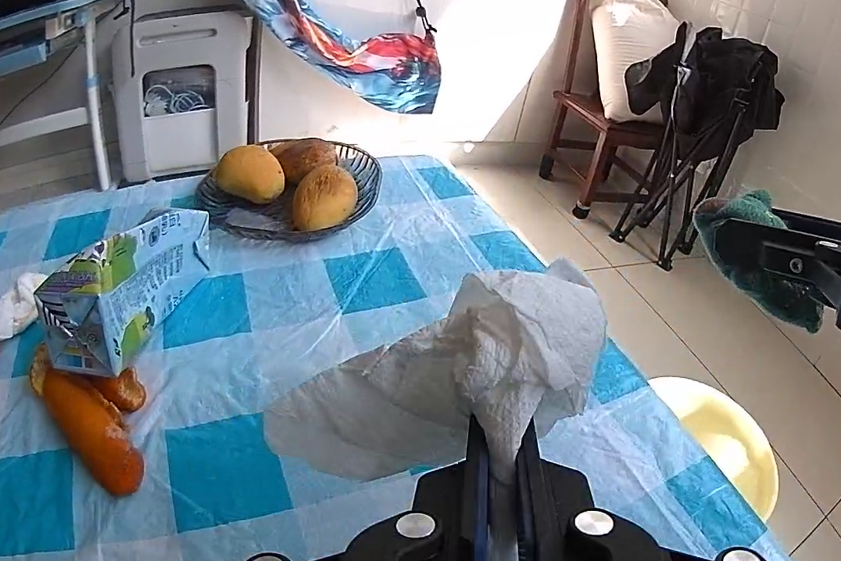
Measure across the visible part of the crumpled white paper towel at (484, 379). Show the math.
True span ≈ 9.2 cm
Edges: (335, 476), (601, 304)
Span in the image = √((601 − 335)² + (476 − 304)²) = 317 px
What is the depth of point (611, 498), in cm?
21.2
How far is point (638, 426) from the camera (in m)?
0.248
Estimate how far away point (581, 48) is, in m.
1.285
